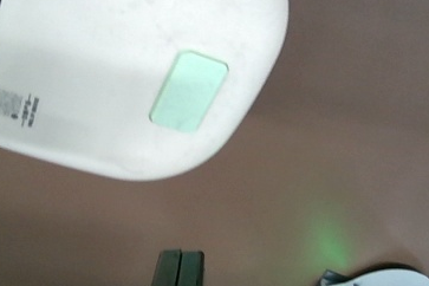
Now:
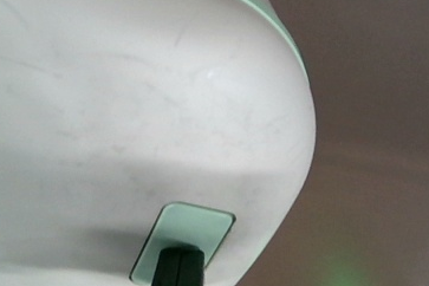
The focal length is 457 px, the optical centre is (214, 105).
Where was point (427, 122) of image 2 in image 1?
[396, 64]
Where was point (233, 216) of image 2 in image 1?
[227, 66]
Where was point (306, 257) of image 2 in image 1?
[290, 189]
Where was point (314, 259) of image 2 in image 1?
[297, 192]
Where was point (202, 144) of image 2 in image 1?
[207, 2]
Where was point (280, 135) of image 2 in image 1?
[261, 1]
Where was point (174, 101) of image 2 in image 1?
out of view
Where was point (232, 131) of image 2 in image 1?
out of view
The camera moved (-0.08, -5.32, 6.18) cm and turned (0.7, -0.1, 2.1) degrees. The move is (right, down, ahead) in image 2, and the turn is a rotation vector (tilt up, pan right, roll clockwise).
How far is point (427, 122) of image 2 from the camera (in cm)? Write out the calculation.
Same point in image 1: (396, 64)
Lens distortion: small
With the camera's turn undone = (396, 64) rotated by (-0.7, 0.1, -2.1) degrees = (395, 63)
Parallax in y = 63 - 122 = -59 px
Pixels from centre = 63 - 105 = -42 px
Depth = (focal length · move down - pixels from centre · move ahead) / parallax = (457 · (-5.32) - (-42) · 6.18) / (-59) = (-2431.24 - (-259.56)) / (-59) = -2171.68 / (-59) = 36.8 cm
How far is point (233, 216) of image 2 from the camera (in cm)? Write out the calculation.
Same point in image 1: (227, 66)
Lens distortion: small
With the camera's turn undone = (227, 66) rotated by (-0.7, 0.1, -2.1) degrees = (226, 71)
Parallax in y = 71 - 216 = -145 px
Pixels from centre = 71 - 105 = -34 px
Depth = (focal length · move down - pixels from centre · move ahead) / parallax = (457 · (-5.32) - (-34) · 6.18) / (-145) = (-2431.24 - (-210.12)) / (-145) = -2221.12 / (-145) = 15.3 cm
